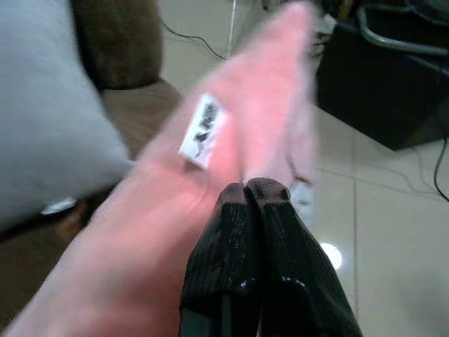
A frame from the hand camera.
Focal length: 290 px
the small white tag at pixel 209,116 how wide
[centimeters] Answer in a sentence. From the image, the width of the small white tag at pixel 209,116 is estimated at 1.3cm.
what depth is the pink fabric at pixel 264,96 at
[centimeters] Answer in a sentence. The distance between the lens and the pink fabric at pixel 264,96 is 14.2cm.
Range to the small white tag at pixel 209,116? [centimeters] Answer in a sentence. The estimated depth of the small white tag at pixel 209,116 from the camera is 14.0cm.
